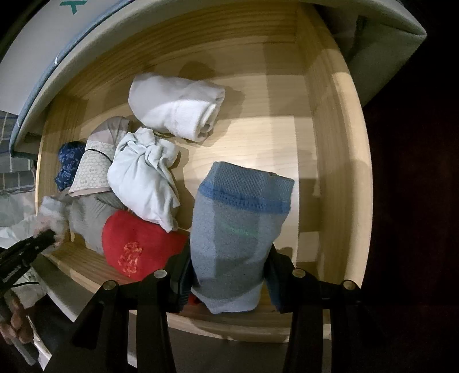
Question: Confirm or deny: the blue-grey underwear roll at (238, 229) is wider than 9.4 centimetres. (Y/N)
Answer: N

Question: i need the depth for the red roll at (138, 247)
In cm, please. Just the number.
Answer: 13.0

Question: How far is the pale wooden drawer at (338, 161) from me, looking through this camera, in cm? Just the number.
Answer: 9.4

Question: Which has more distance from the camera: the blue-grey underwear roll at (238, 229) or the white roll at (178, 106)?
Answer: white roll

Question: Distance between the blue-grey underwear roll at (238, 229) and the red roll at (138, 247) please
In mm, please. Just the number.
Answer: 100

